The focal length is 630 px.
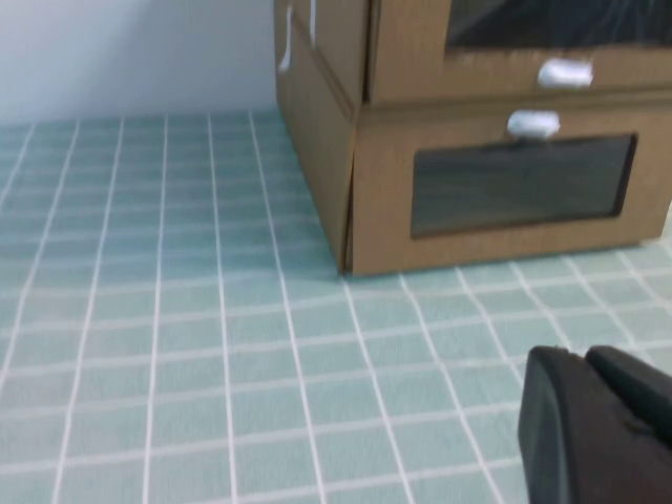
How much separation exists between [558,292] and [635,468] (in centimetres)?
43.9

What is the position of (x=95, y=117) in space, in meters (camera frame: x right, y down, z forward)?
(-0.260, -0.159, 0.711)

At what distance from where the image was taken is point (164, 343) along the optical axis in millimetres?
438

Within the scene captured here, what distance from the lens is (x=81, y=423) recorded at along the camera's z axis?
0.38 m

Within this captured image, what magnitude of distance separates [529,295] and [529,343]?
2.14 inches

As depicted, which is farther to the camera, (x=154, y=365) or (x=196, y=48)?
(x=196, y=48)

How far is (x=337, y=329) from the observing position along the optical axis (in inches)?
17.91

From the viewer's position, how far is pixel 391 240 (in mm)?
481

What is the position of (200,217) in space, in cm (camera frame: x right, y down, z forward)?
(-11.4, -3.8, 56.2)

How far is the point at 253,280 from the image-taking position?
49.5 cm

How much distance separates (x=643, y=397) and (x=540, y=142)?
0.40m

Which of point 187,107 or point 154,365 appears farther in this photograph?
point 187,107

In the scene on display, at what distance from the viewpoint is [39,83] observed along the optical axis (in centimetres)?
68.0

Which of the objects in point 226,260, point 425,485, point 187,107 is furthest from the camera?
point 187,107

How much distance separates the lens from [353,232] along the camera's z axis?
47.0 centimetres

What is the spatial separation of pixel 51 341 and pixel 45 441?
85 mm

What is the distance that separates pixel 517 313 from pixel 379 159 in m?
0.15

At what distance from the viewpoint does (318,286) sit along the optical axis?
0.49m

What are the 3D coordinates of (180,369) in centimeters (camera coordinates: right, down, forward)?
(-9.8, 7.2, 42.0)

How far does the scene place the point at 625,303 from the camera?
486mm

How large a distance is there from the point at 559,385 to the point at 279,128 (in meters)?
0.64

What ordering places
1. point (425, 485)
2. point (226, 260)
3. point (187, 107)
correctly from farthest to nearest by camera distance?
1. point (187, 107)
2. point (226, 260)
3. point (425, 485)
